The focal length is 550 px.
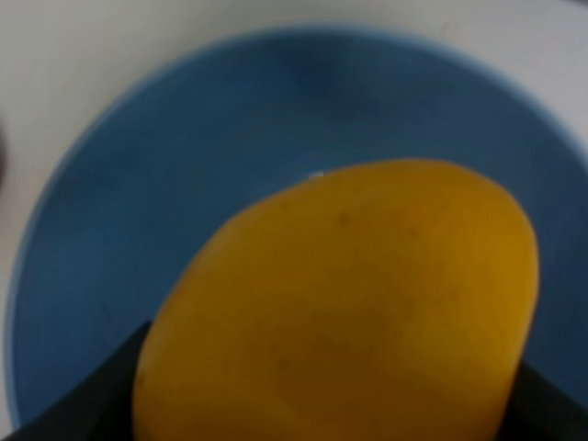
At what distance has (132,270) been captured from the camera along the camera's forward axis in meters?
0.245

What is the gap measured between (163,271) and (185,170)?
1.91 inches

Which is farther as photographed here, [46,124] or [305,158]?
[46,124]

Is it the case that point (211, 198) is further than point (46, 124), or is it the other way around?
point (46, 124)

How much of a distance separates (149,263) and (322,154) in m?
0.092

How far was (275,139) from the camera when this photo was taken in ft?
0.813

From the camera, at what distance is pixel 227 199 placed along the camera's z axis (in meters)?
0.262

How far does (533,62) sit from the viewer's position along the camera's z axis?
0.848ft

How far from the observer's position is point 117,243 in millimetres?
237

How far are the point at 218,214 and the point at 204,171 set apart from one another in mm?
24

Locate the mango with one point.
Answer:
[341, 302]

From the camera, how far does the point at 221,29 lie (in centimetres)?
29.4

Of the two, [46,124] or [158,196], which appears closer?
[158,196]

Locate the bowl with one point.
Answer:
(111, 220)

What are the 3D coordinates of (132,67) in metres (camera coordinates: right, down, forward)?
(-0.086, -0.084, 0.301)

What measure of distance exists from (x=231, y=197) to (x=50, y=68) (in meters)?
0.132

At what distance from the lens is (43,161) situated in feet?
0.983

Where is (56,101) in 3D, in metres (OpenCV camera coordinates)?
(-0.127, -0.066, 0.301)

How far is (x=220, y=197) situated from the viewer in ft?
0.851
